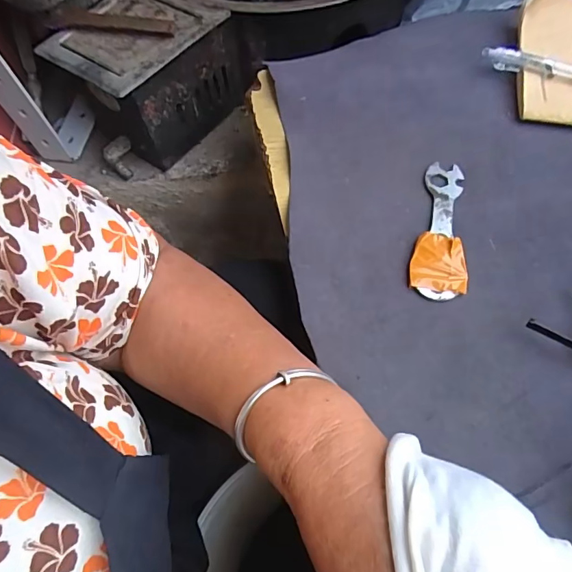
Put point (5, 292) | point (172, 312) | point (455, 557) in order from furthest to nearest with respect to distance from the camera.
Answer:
point (172, 312), point (5, 292), point (455, 557)

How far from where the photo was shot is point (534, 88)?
40.5cm

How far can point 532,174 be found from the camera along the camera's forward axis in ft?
1.202

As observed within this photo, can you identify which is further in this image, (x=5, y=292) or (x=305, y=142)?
(x=305, y=142)

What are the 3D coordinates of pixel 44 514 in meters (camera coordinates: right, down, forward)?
(-0.104, 0.099, 0.190)

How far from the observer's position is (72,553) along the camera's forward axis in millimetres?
198

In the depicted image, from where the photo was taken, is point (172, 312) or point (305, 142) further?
point (305, 142)

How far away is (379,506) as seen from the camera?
16.8 centimetres

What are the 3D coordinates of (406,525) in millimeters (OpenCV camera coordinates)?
(43, 85, 156)

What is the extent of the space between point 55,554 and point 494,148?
0.405m

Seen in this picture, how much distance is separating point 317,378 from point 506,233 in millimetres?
199

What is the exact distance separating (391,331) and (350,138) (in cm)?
17.6

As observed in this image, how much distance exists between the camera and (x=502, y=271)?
323mm

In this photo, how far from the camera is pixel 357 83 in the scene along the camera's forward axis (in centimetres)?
42.0

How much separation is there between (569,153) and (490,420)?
0.797 feet

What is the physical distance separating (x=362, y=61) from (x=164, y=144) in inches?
8.47

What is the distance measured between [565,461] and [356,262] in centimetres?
17.2

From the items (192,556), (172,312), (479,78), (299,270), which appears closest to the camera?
(172,312)

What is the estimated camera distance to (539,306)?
0.306 meters

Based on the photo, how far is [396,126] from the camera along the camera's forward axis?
0.394 m

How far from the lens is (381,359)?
0.933ft

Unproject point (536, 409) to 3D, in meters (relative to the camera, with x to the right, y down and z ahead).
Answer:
(0.150, 0.075, 0.268)

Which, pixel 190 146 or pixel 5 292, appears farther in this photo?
pixel 190 146
